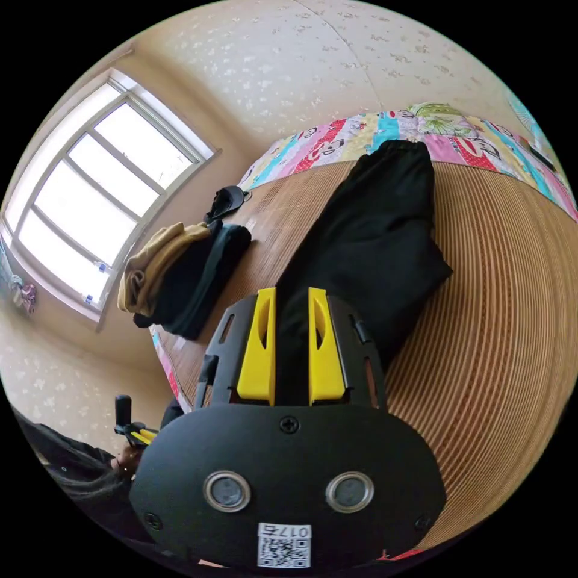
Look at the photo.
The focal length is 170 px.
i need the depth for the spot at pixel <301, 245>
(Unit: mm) 353 mm.
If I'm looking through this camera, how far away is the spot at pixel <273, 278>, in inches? 14.8 in.
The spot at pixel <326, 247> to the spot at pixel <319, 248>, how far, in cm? 1.6 cm.
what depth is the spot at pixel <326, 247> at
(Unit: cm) 31.7 cm.
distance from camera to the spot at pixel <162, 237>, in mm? 322 mm.
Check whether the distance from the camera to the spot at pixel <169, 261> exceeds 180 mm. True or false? True.
